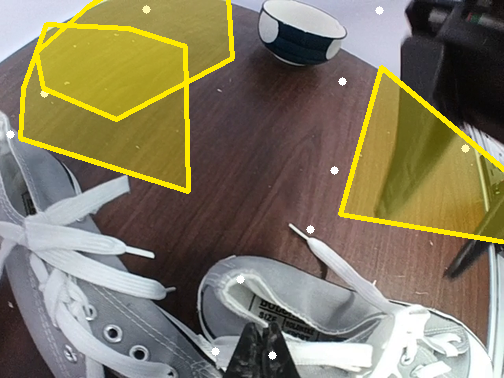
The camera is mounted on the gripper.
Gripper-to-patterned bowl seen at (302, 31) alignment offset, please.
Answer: 44 mm right, 149 mm up
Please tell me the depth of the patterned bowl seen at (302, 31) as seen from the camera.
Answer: 250 mm
